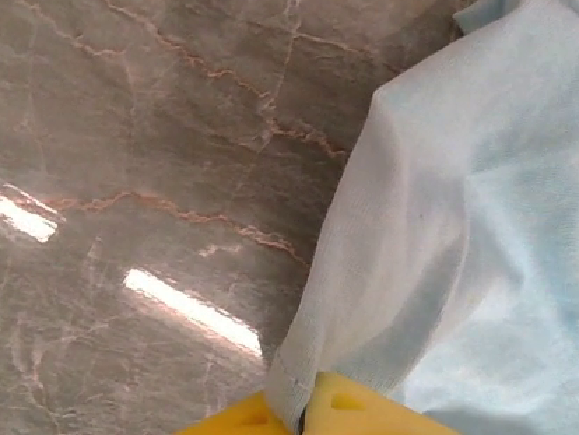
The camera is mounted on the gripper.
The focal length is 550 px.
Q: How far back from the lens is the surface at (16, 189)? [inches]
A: About 4.9 inches.
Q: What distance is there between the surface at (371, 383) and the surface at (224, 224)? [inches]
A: Around 2.0 inches, point to point.
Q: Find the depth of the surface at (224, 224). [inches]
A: That's 5.3 inches.
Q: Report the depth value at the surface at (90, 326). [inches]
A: The surface at (90, 326) sits about 5.5 inches away.
